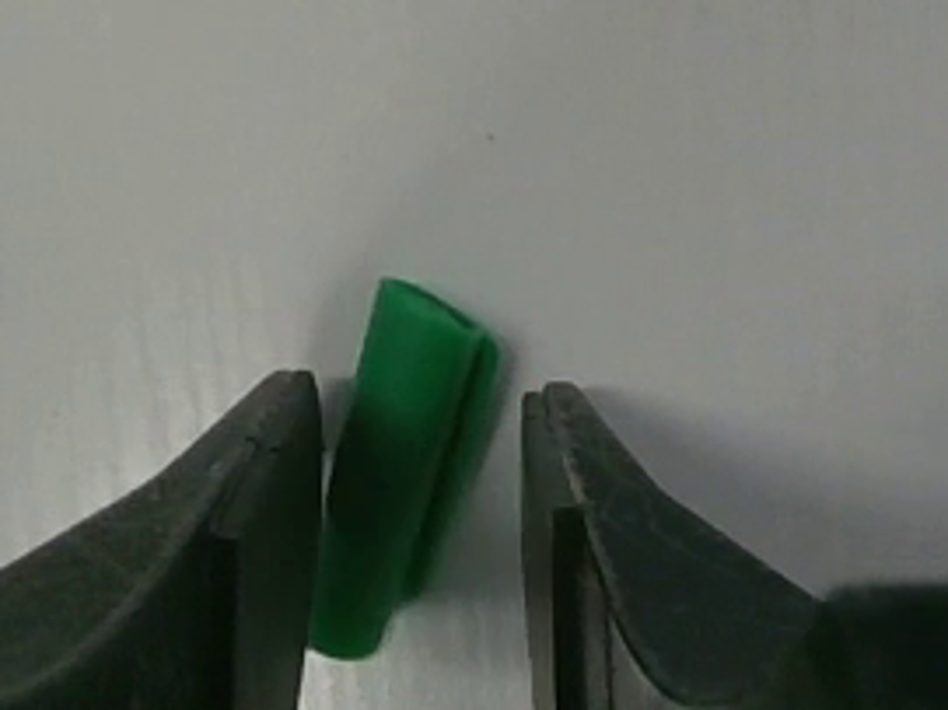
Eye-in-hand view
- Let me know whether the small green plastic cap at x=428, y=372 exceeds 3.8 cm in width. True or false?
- False.
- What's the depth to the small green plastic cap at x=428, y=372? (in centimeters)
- I'd say 14.3 cm.
